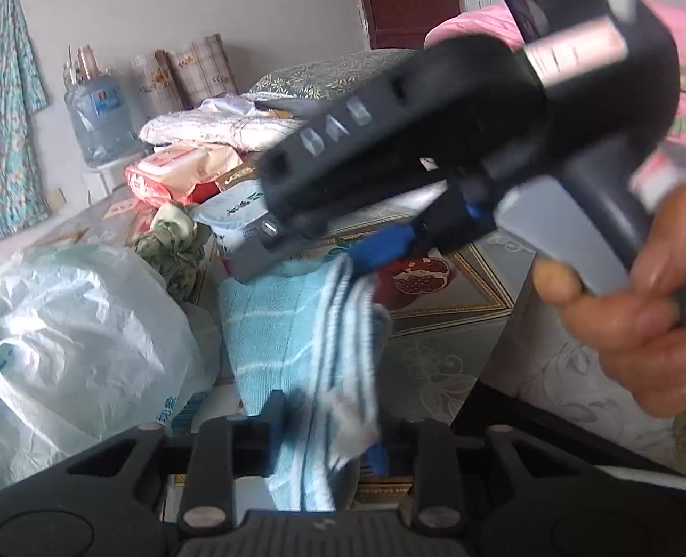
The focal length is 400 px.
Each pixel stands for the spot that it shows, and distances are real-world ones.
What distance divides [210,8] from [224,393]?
221.2 cm

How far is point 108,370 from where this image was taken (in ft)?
0.514

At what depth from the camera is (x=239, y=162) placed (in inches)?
18.17

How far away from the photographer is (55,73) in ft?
4.156

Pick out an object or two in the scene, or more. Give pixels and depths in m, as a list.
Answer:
- table [442, 371]: 0.219 m

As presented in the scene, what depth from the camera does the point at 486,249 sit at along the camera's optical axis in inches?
12.22

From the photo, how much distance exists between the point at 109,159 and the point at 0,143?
0.547m

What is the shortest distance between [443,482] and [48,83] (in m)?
2.003

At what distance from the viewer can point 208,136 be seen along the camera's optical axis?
502mm

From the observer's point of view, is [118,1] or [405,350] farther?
[118,1]

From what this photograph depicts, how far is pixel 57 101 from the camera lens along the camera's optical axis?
132.9cm

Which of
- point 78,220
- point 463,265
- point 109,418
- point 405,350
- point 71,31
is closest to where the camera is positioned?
point 109,418

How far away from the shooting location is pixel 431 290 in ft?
0.919

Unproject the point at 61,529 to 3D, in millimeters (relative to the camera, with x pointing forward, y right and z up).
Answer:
(44, -47, -41)

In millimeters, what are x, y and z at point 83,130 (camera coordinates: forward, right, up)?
(1349, -1076, 651)

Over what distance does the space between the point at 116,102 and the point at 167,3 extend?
25.84 inches

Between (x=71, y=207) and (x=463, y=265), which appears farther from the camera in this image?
(x=71, y=207)

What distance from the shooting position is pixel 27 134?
1265 millimetres
